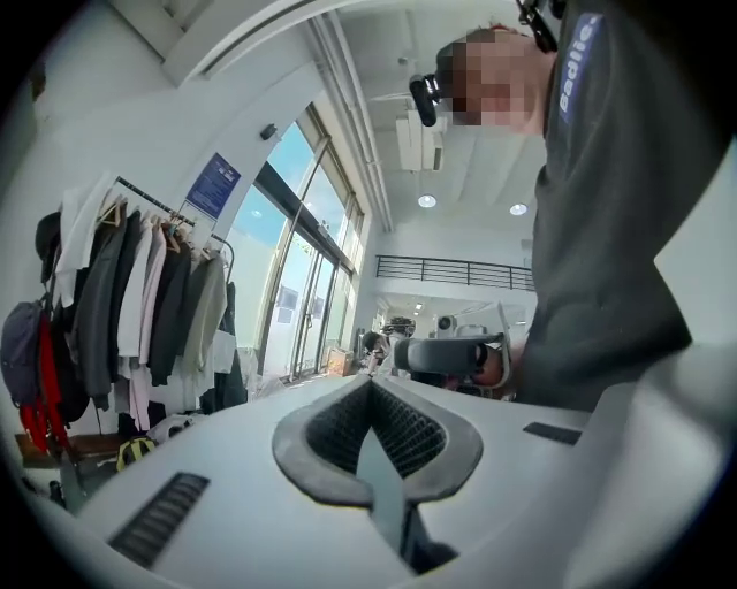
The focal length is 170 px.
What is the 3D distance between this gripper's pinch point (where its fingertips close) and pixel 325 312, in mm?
3552

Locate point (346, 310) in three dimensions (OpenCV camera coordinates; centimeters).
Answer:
(-60.2, 50.7, 448.0)

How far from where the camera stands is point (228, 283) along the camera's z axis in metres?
1.06

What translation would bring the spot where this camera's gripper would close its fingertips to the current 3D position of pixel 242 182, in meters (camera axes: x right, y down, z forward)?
(-1.095, -0.986, 1.040)

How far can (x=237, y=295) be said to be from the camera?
164.4cm

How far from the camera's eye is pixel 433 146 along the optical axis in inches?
110.40

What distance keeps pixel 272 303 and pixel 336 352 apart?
6.682 feet

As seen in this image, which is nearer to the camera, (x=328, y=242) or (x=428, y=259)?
(x=328, y=242)

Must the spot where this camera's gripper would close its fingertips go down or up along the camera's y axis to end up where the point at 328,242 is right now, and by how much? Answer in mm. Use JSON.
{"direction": "up", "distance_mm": 979}

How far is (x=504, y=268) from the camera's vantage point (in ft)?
16.36

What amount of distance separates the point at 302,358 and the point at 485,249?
6290mm

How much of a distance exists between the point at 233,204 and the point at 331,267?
2515 mm

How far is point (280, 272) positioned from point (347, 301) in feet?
8.27

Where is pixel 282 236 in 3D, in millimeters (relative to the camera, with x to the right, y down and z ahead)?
(-1194, -752, 2200)

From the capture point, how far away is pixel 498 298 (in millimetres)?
4826

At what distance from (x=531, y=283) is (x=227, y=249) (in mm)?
7473

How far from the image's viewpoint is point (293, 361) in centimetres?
256.3

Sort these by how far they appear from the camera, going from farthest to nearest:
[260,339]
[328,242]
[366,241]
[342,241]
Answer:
[366,241] > [342,241] > [328,242] > [260,339]

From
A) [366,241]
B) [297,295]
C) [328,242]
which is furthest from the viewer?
[366,241]

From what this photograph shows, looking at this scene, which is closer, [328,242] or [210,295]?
[210,295]

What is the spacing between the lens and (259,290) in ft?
6.41

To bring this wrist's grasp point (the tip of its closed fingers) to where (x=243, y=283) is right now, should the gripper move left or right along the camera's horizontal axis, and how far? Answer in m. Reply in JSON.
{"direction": "left", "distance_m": 1.423}

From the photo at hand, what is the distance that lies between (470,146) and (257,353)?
6.10 m

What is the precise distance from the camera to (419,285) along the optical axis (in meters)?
5.41

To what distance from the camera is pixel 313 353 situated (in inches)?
126.03

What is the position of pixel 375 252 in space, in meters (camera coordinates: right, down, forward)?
(0.232, -1.296, 5.782)

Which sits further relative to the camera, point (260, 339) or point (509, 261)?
point (509, 261)
